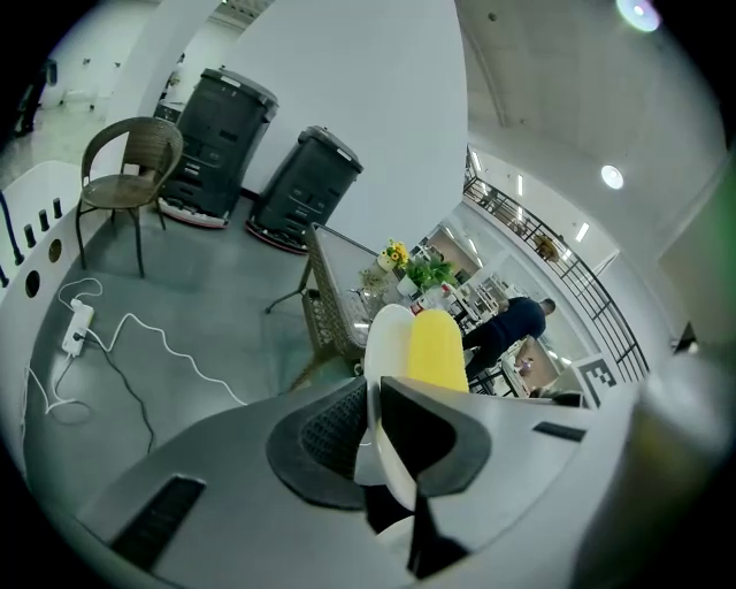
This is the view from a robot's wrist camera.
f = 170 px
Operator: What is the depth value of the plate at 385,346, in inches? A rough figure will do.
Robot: Looks like 5 inches.
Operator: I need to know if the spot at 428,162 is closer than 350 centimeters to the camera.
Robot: Yes.
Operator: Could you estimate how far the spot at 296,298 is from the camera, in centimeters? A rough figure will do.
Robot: That's 126 centimeters.
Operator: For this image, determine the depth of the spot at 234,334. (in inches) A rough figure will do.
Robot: Its depth is about 30 inches.
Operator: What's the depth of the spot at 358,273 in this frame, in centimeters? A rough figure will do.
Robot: The depth is 77 centimeters.
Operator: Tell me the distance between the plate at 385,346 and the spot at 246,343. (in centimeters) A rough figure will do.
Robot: They're about 98 centimeters apart.
